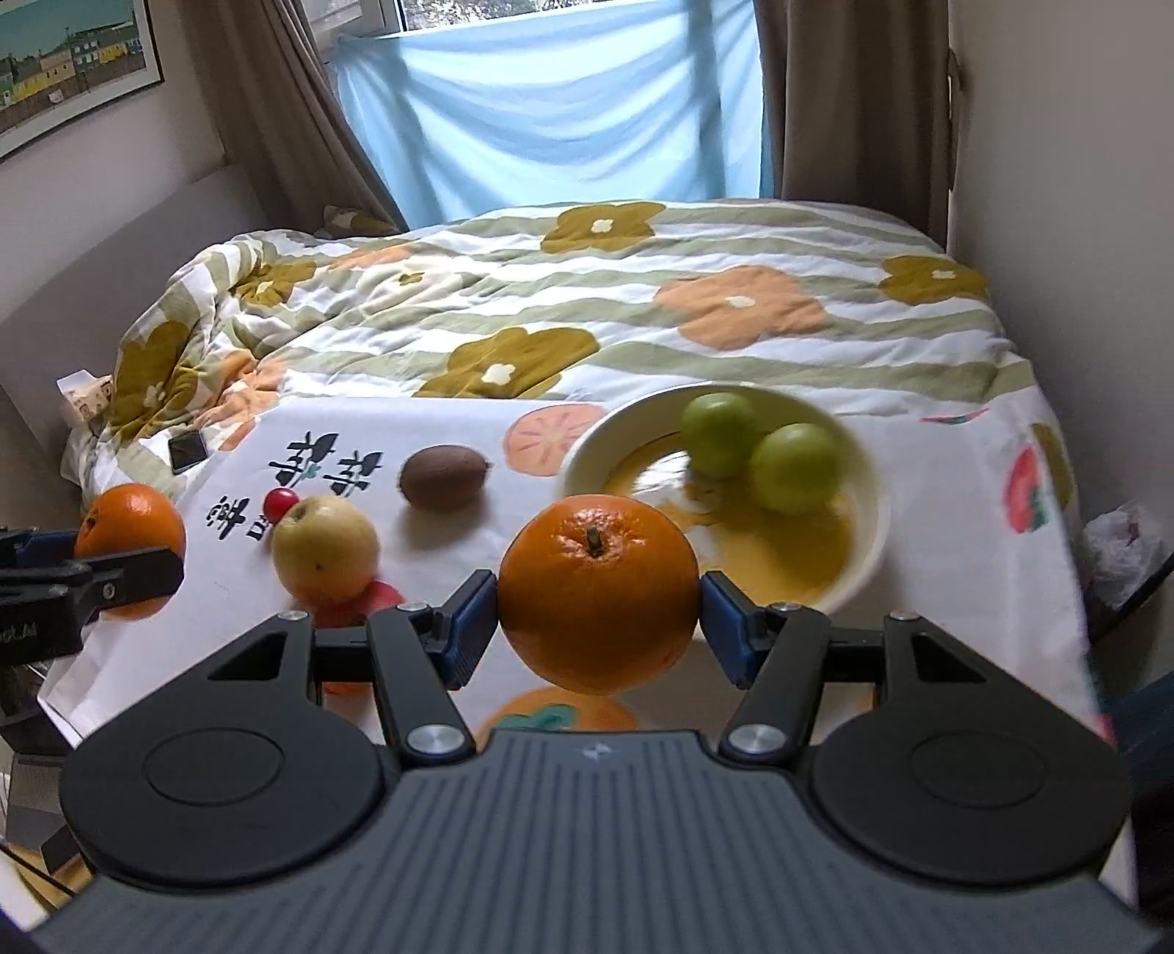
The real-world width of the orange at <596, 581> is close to 1.9 inches.
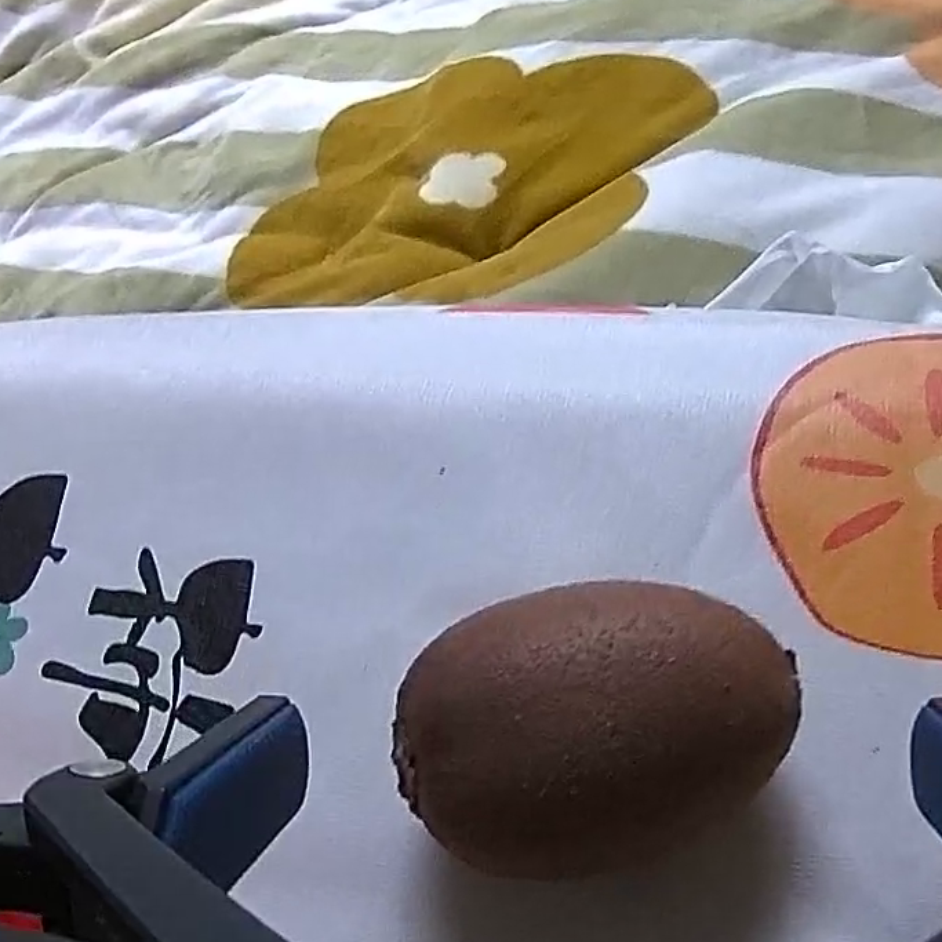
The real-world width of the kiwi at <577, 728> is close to 1.9 inches.
